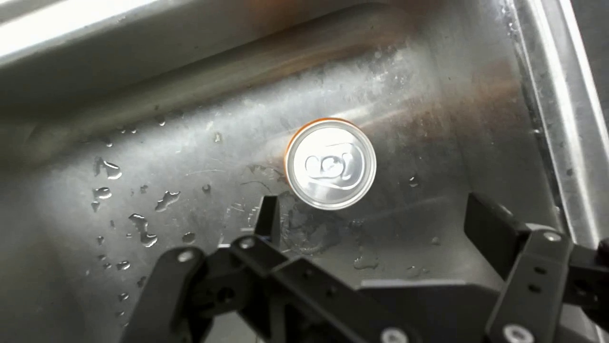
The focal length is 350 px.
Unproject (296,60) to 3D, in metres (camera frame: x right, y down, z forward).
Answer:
(-0.009, -0.091, 0.284)

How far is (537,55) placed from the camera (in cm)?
17.8

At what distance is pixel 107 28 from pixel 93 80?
0.246ft

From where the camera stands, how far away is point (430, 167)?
0.29m

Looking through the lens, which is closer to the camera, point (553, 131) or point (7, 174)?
point (553, 131)

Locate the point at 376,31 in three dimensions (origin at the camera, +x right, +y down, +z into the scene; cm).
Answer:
(5.5, -11.1, 27.6)

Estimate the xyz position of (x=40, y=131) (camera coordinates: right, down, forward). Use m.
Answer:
(-0.214, -0.032, 0.281)

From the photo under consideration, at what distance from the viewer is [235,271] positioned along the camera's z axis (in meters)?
0.11

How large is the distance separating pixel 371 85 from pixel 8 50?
232 millimetres

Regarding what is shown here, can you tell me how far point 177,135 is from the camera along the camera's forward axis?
0.964 feet

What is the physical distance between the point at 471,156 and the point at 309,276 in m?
0.21

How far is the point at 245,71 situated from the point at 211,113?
45mm

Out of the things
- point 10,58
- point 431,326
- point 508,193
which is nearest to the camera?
point 431,326

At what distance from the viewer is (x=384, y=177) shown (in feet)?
0.97

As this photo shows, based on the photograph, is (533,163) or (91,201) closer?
(533,163)

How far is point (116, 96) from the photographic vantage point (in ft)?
0.91

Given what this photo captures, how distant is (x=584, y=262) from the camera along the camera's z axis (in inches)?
4.41

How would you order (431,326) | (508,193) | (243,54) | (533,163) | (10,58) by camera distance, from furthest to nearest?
(243,54) > (508,193) > (533,163) > (10,58) > (431,326)

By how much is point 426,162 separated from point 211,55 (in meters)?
0.19

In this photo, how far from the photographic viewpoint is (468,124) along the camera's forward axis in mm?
247

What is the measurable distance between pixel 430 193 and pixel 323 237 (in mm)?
98

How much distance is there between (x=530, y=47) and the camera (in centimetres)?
17.9

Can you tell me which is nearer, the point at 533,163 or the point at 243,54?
the point at 533,163
